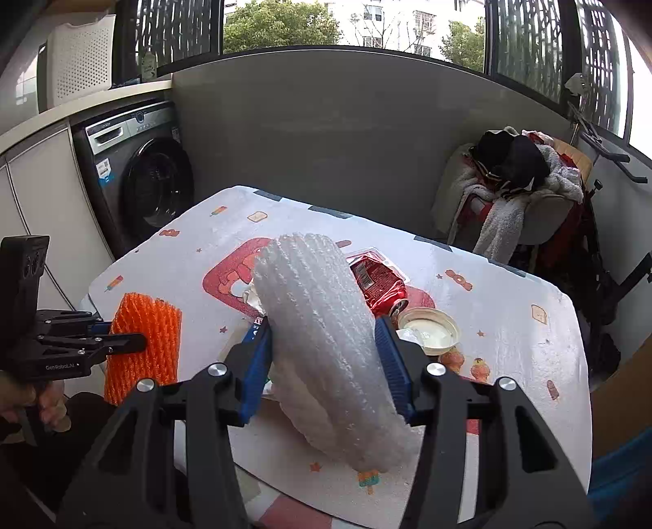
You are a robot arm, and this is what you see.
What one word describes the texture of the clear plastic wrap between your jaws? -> Bubbly
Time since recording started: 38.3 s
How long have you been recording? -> 38.3 seconds
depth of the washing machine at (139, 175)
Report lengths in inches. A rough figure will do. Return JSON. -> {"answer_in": 29}
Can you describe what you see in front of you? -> My gripper is around a bubble-wrapped item over a table with a patterned white cover, with a crushed red can, a round lid and another gripper with orange netting nearby, and a washing machine and a chair piled with clothes behind.
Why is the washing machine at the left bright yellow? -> It isn't yellow; the washing machine is dark grey.
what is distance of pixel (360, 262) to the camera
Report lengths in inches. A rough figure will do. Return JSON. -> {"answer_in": 14}
